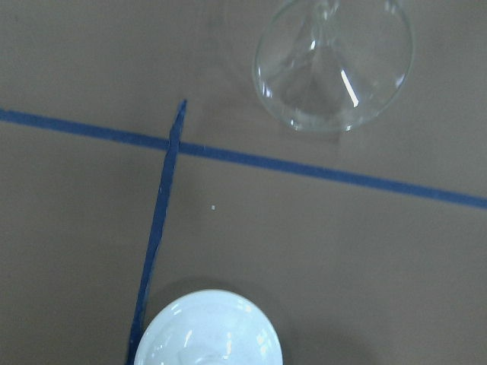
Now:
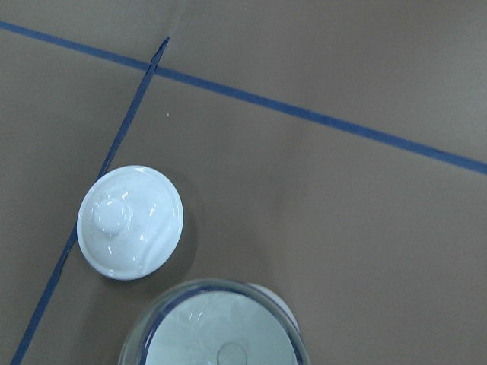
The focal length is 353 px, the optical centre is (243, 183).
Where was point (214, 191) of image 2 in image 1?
[301, 297]
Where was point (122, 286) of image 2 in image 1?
out of view
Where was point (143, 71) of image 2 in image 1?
[163, 152]
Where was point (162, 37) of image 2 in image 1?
[178, 101]
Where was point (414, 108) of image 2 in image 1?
[481, 164]
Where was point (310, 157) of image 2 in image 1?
[398, 234]
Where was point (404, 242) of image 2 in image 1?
out of view
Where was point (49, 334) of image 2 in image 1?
out of view
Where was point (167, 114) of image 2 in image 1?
[214, 207]
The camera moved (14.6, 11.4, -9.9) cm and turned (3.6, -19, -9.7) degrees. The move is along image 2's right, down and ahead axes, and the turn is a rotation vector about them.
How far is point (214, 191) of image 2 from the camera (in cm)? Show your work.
Same point in image 1: (301, 297)
Lens distortion: small
Without the rotation = (301, 297) rotated by (-3.6, 19, 9.7) degrees = (410, 357)
Disparity in x = 410 - 214 = 196 px
Pixels from centre = 410 - 243 = 167 px
Depth = (focal length × move right - pixels from centre × move ahead) / disparity = (353 × 14.6 - 167 × (-9.9)) / 196 = (5153.8 - (-1653.3)) / 196 = 6807.1 / 196 = 34.7 cm
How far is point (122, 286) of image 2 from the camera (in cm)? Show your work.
Same point in image 1: out of view, so can't triangulate
Depth by eye ≈ 34.1 cm
